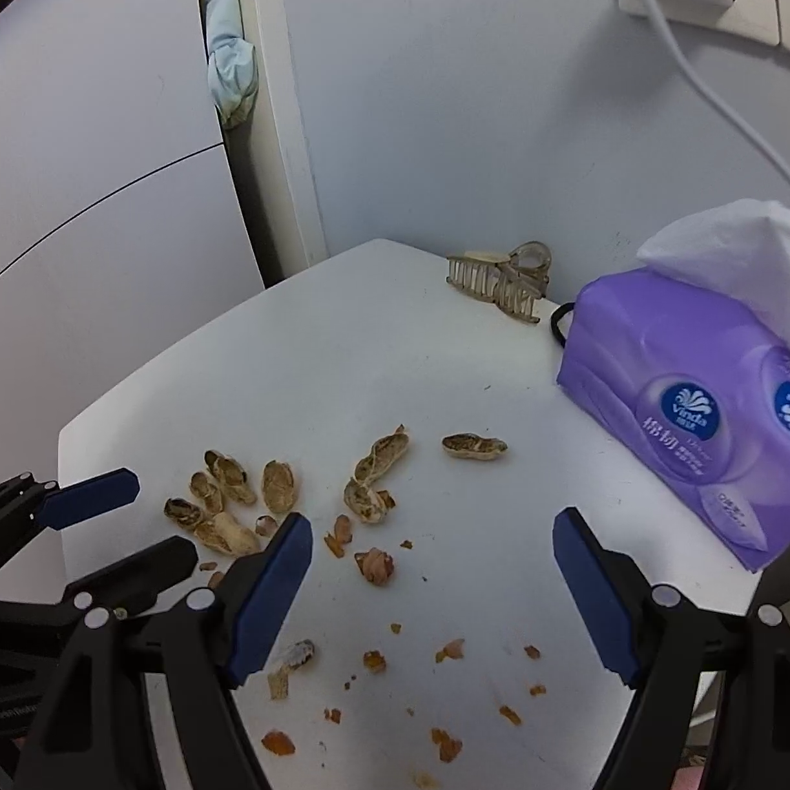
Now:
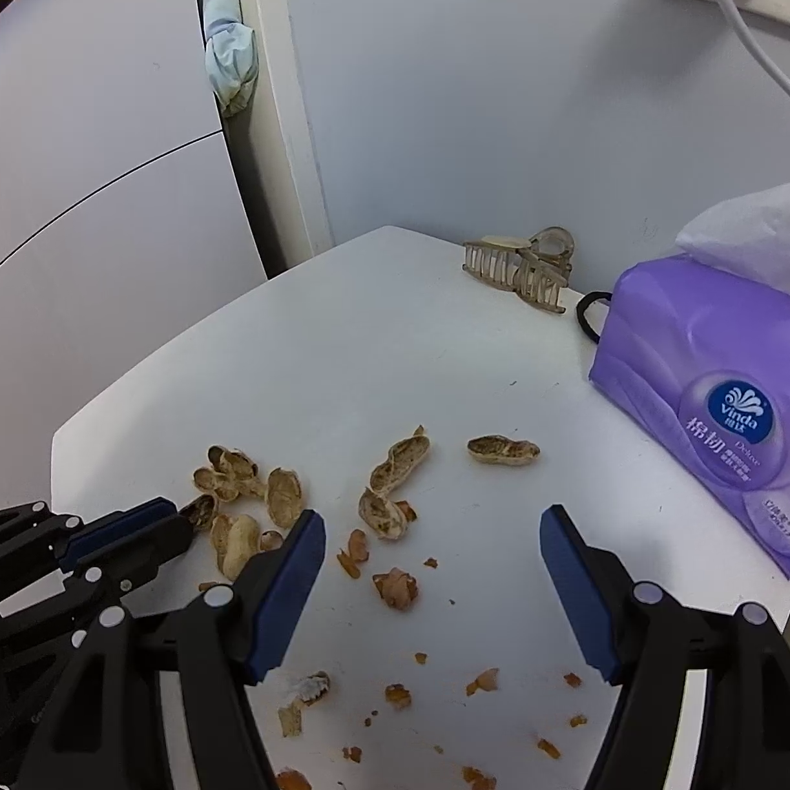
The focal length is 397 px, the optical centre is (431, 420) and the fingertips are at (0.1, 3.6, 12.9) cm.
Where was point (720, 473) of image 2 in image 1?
[676, 468]
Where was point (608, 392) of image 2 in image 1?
[573, 395]
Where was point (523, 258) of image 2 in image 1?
[501, 272]
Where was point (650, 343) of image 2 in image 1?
[609, 349]
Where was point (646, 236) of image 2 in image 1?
[619, 248]
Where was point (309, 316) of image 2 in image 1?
[302, 324]
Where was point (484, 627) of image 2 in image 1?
[453, 602]
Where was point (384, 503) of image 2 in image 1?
[366, 492]
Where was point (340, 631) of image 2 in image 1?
[325, 604]
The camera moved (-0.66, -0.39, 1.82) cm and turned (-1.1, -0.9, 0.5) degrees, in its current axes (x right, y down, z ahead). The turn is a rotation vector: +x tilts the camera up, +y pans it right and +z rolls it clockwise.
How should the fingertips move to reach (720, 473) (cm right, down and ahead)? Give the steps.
Same point in image 1: (676, 468)
Lens distortion: too large to triangulate
Depth: about 11.7 cm
Right of the camera: about 10.7 cm
Down from the camera: about 2.0 cm
From the fingertips = (right, down, depth) - fingertips = (10.7, 2.0, 11.7) - (0.1, 3.6, 12.9) = (10.6, -1.6, -1.2) cm
Would closing now pinch that exact spot? no
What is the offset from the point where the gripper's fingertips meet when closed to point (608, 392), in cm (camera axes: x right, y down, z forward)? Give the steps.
Same point in image 1: (573, 395)
Lens distortion: too large to triangulate
Depth: about 16.2 cm
Right of the camera: about 7.8 cm
Down from the camera: about -1.2 cm
From the fingertips = (right, down, depth) - fingertips = (7.8, -1.2, 16.2) - (0.1, 3.6, 12.9) = (7.7, -4.8, 3.3) cm
Would closing now pinch that exact spot? no
